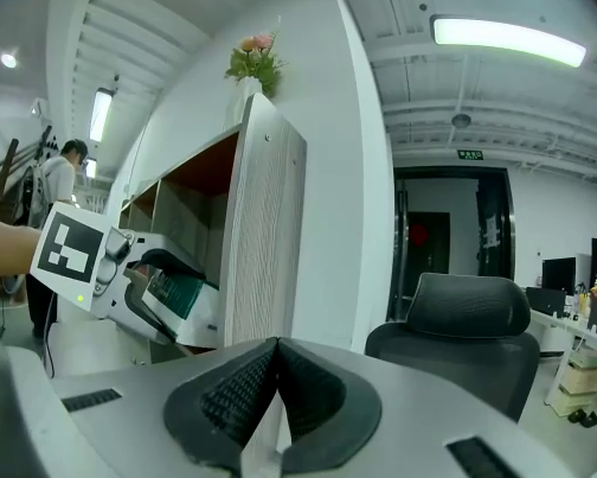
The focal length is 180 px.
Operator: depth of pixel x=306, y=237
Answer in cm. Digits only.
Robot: 27.7
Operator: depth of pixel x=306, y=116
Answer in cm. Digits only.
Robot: 31.1
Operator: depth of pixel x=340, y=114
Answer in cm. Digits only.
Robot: 27.8
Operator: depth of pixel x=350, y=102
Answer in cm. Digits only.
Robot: 27.2
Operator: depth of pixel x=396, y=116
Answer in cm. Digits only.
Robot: 169.8
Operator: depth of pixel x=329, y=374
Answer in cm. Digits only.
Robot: 6.4
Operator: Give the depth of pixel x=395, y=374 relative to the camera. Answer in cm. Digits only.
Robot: 6.0
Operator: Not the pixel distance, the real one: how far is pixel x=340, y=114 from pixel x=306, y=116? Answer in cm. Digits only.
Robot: 6.9
